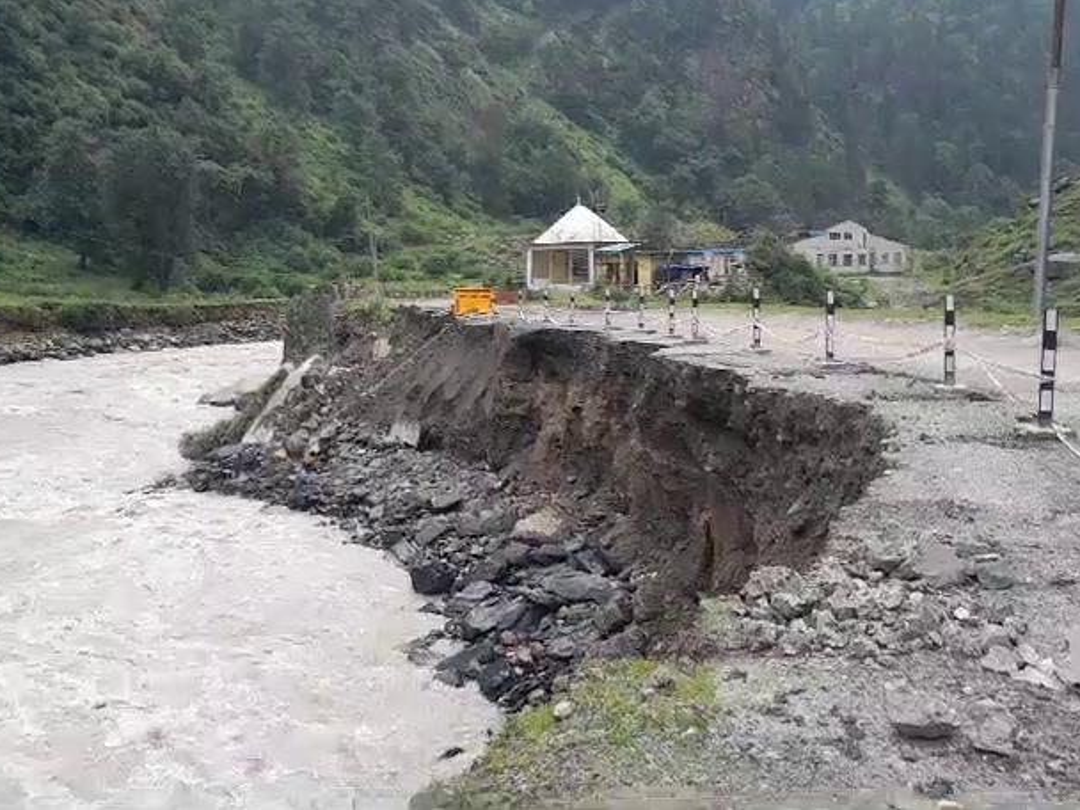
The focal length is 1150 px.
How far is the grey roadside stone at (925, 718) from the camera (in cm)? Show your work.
Opposite edges: (884, 714), (955, 718)
Actual size ≈ 31.5 cm
Apparent size = √((955 - 884)² + (718 - 714)²) = 71 px
Depth = focal length · actual size / apparent size = 1150 · 31.5 / 71 = 510.2 cm
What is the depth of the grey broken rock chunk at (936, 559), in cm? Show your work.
Opposite edges: (911, 550), (966, 578)
Actual size ≈ 36.2 cm
Apparent size = √((966 - 911)² + (578 - 550)²) = 62 px
Depth = focal length · actual size / apparent size = 1150 · 36.2 / 62 = 671.5 cm
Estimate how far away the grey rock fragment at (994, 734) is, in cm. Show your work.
Opposite edges: (966, 732), (1016, 732)
Actual size ≈ 21.7 cm
Apparent size = 1016 - 966 = 50 px
Depth = focal length · actual size / apparent size = 1150 · 21.7 / 50 = 499.1 cm
